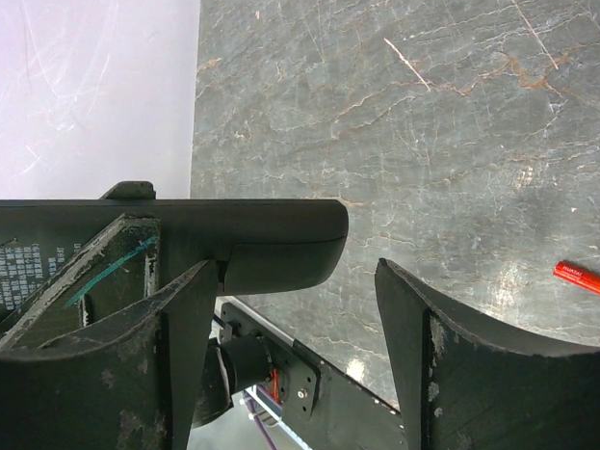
What's the depth to pixel (141, 254)? 5.1 inches
Estimate, in the real 3D scene, the distance from pixel (141, 254) to pixel (481, 433). 4.4 inches
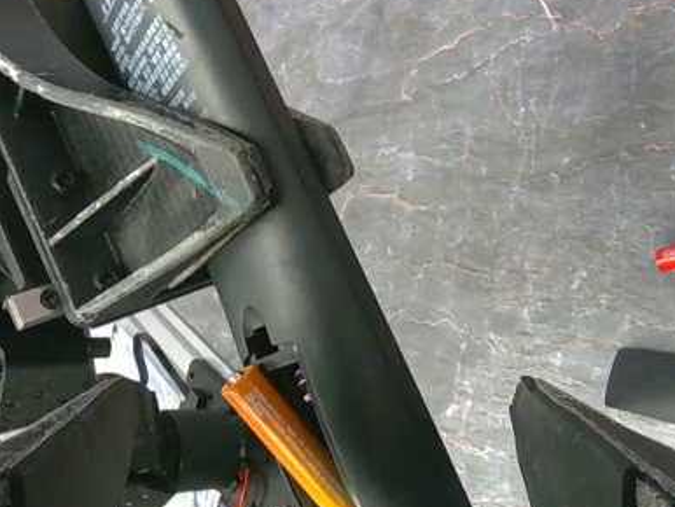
What's the depth to pixel (233, 107)? 5.8 inches
Estimate, in the real 3D scene, the distance from pixel (13, 27) to pixel (511, 131). 10.0 inches
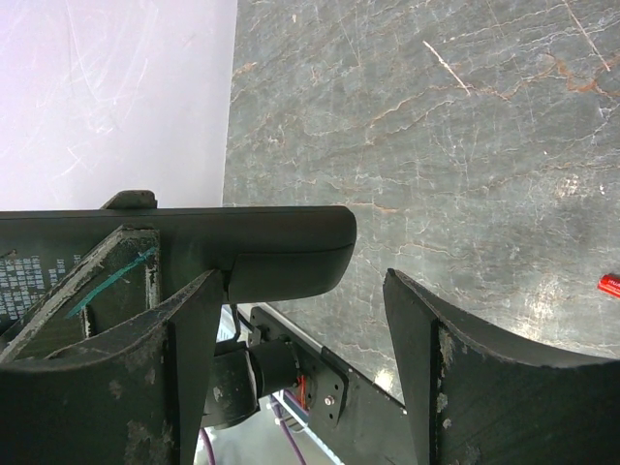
What's the depth to pixel (280, 142)? 19.5 inches
Estimate, in the real 3D scene, the distance from pixel (510, 318) to pixel (553, 119). 5.7 inches
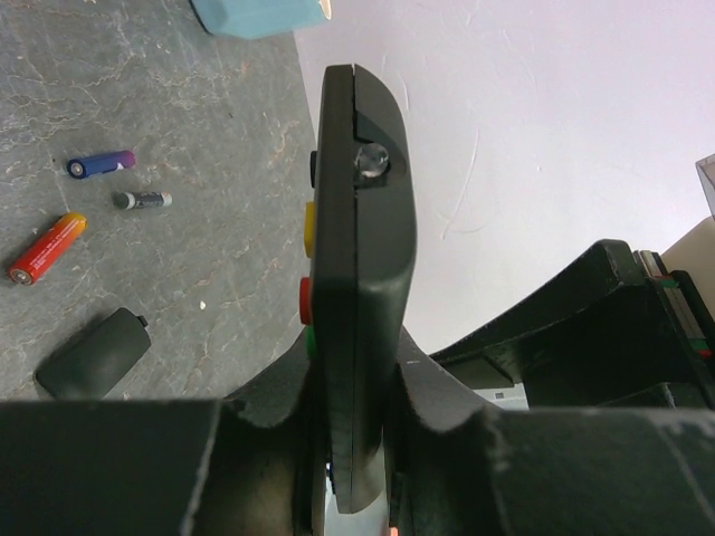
What's the depth to pixel (640, 37)? 27.1 inches
Estimate, in the real 3D scene, the distance from pixel (67, 336) to pixel (172, 306). 3.3 inches
